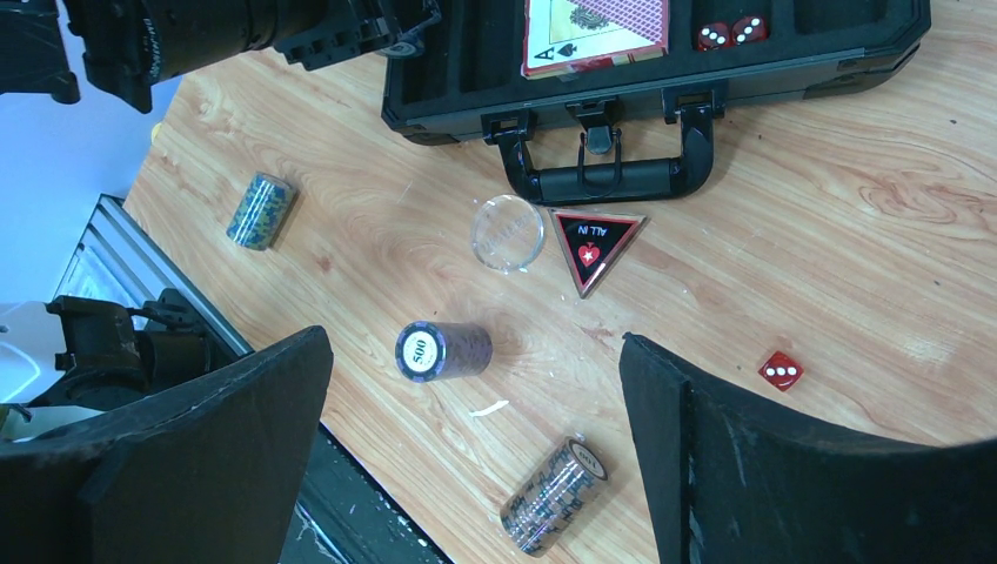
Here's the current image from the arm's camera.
* **Euclidean distance to the red die @ (780, 370) from fingertips:** 21.5 cm
* **side offset the triangular button:** Right 7.4 cm
* **range to the triangular button:** 35.0 cm
